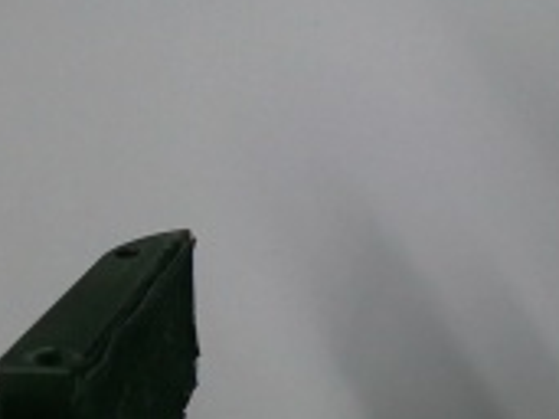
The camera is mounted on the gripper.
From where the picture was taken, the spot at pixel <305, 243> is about 6.2 in away.
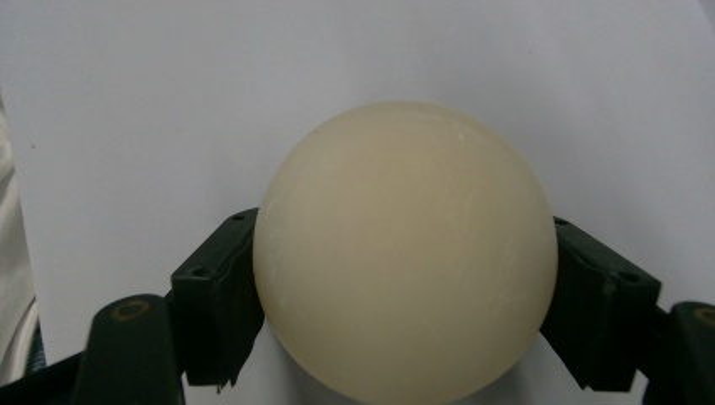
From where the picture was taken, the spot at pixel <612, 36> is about 4.8 in away.
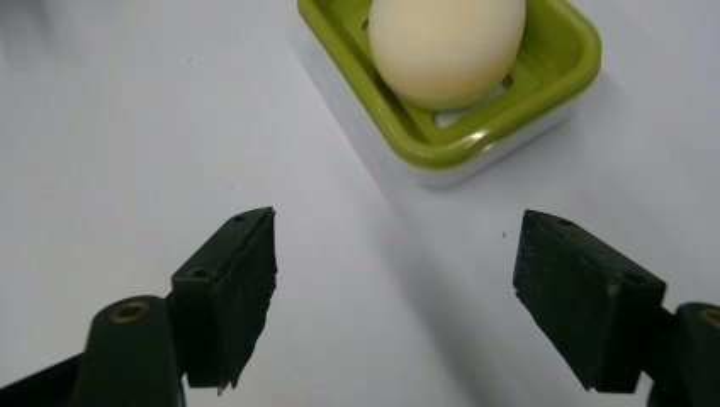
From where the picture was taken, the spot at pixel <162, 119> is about 8.8 in away.
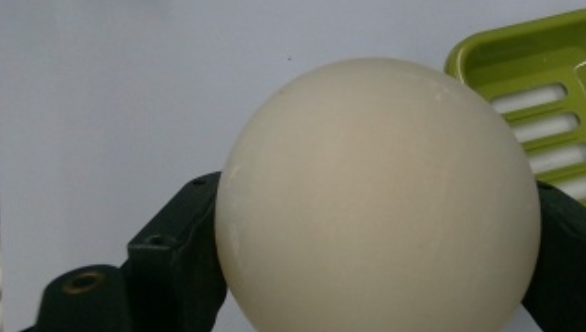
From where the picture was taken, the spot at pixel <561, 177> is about 7.3 in away.
